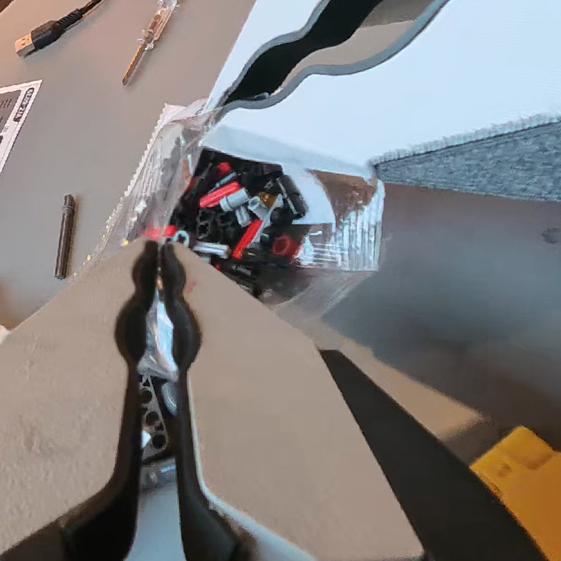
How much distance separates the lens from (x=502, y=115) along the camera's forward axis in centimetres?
10.3

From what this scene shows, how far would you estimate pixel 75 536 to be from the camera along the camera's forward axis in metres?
0.062

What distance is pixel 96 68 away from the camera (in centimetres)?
29.4

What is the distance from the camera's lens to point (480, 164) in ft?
0.351

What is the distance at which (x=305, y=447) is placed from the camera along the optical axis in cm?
8.0

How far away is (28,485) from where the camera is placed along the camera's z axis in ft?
0.216
